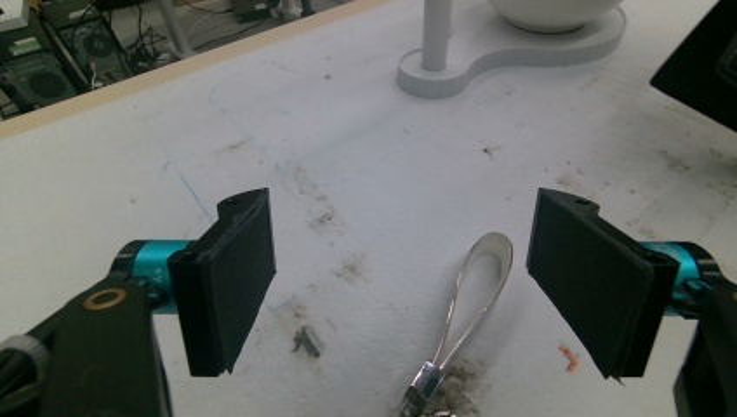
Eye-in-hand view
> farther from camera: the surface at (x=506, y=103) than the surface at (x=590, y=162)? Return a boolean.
true
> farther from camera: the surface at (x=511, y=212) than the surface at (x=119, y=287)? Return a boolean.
true
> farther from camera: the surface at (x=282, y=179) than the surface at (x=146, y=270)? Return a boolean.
true
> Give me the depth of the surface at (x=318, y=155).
About 25.9cm.
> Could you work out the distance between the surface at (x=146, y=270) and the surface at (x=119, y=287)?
Close to 0.9cm.
